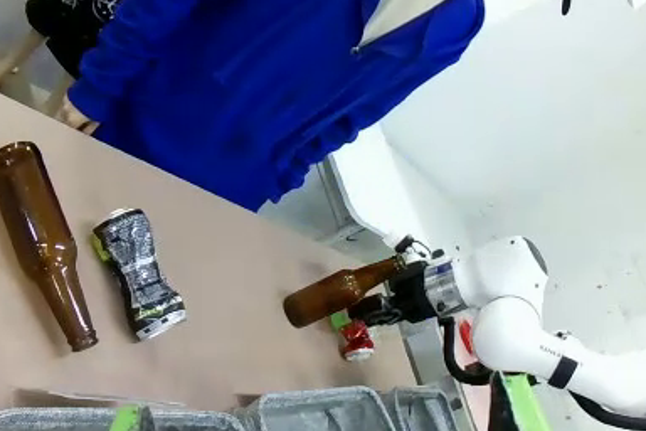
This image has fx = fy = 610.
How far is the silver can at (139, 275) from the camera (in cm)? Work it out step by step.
Physical size ~ 12.6 cm
Edge pixels: (112, 214), (164, 330)
Apparent size = sqrt((164 - 112)**2 + (330 - 214)**2) = 127 px
Depth = focal length * physical size / apparent size = 610 * 12.6 / 127 = 60.5 cm
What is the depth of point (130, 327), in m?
0.609
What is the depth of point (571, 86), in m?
2.516
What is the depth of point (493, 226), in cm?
337.5
